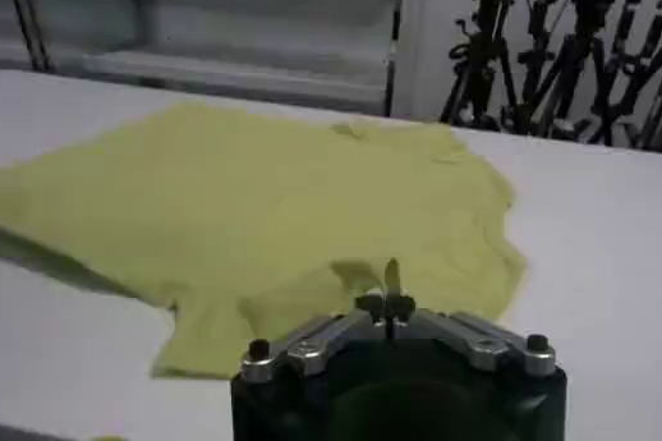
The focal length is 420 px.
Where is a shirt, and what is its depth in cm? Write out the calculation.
Location: (267, 212)
Edge pixels: (73, 269), (501, 174)
Span in the image = √((501 − 73)² + (269 − 174)²) = 438 px
True span ≈ 44.5 cm
Distance = focal length × true span / span in the image = 420 × 44.5 / 438 = 42.7 cm
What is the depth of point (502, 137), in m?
0.673
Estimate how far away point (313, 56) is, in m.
1.461
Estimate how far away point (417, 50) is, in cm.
153.2
